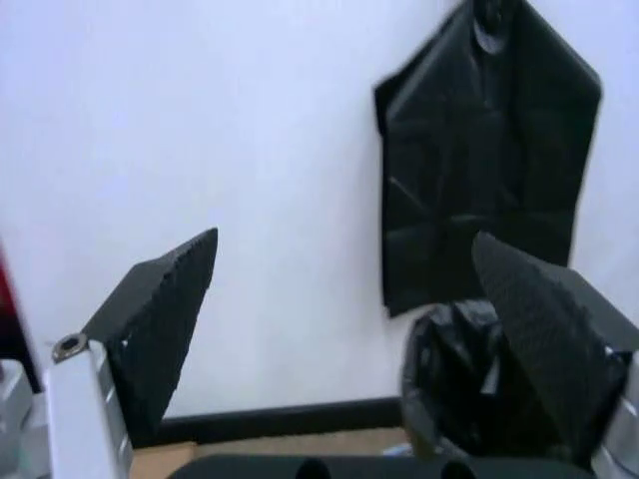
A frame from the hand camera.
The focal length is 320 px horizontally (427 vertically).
### What's the distance to pixel (453, 162) from the camera position (cm)? Number only.
47.1

### What is the distance between the camera and pixel (363, 201) (cm)? Number only.
51.8

### Is pixel (226, 104) at less than 90 cm from the camera?
yes

### Depth estimate for pixel (120, 181), please. (Unit: cm) Number only.
48.9

### Based on this photo, what's the distance between pixel (363, 201) and pixel (184, 179) (cm)? Number only.
28.0

### How far back from the lens is pixel (201, 116) (cm)? Number only.
47.1

### Distance of pixel (184, 179) from the lens (cm)? Number only.
49.3

